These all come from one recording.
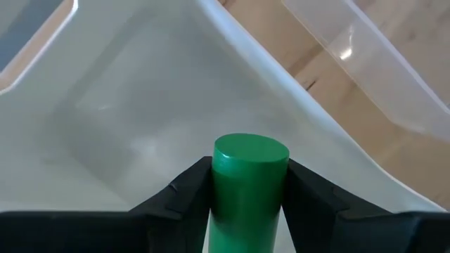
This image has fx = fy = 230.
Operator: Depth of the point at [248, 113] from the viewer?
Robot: 15.5 centimeters.
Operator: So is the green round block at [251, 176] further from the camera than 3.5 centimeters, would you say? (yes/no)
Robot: Yes.
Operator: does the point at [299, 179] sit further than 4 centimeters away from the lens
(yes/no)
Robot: Yes.
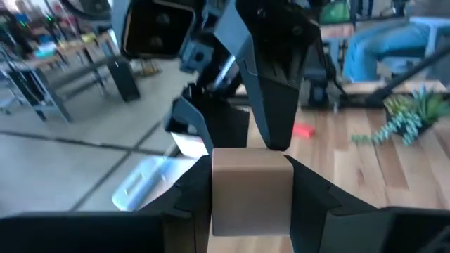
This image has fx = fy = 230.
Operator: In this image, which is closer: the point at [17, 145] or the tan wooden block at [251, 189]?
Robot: The tan wooden block at [251, 189].
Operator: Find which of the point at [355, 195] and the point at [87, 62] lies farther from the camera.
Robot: The point at [87, 62].
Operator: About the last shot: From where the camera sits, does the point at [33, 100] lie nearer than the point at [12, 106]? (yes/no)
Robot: Yes.
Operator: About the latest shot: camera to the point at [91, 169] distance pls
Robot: 227.5 centimeters.
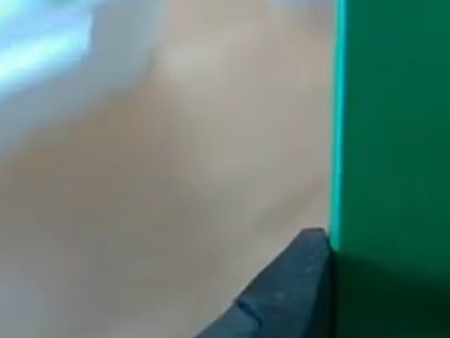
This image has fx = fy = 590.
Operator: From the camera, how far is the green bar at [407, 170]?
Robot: 8.7 centimeters.
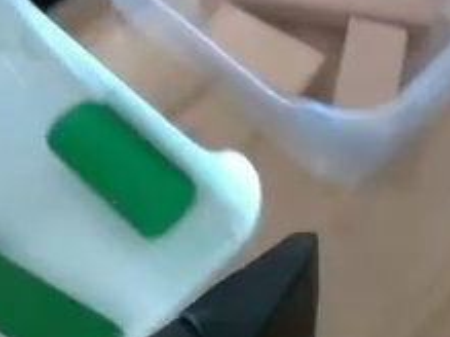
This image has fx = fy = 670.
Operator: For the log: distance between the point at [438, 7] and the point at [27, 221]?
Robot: 23.2 centimeters.
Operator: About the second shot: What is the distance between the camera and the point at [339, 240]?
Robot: 5.7 centimeters.
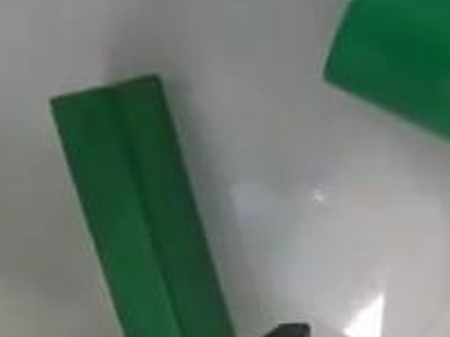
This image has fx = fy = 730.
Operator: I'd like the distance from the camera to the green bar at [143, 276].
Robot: 16.0 centimeters.
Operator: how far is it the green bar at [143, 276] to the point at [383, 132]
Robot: 6.0 centimeters.
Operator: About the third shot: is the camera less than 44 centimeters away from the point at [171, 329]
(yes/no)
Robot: Yes.
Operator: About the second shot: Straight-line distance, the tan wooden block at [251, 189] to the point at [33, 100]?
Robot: 444.0 centimeters.
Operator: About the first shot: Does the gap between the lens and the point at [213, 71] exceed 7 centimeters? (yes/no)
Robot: Yes.
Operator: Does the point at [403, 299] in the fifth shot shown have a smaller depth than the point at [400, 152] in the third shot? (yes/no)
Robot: No.
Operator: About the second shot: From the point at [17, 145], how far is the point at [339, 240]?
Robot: 403.4 centimeters.
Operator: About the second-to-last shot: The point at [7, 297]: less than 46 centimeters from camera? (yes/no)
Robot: Yes.
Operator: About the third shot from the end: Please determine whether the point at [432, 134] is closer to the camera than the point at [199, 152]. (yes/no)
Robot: Yes.
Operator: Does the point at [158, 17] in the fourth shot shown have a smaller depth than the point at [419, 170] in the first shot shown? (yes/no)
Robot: No.
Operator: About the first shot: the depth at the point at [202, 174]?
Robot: 8.3 centimeters.
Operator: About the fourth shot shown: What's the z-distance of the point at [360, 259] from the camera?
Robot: 29.4 centimeters.
